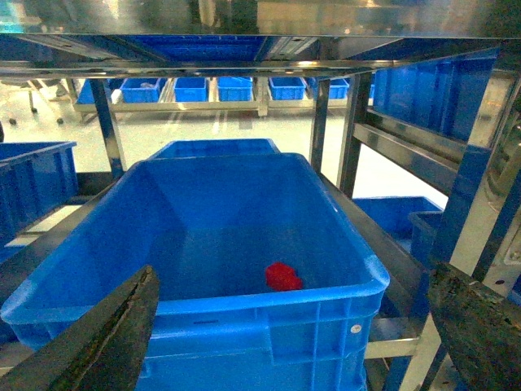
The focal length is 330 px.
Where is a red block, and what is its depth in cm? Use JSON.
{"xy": [282, 276], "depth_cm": 51.4}
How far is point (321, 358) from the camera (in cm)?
29.3
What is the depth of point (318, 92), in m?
1.008
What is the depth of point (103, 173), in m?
1.102
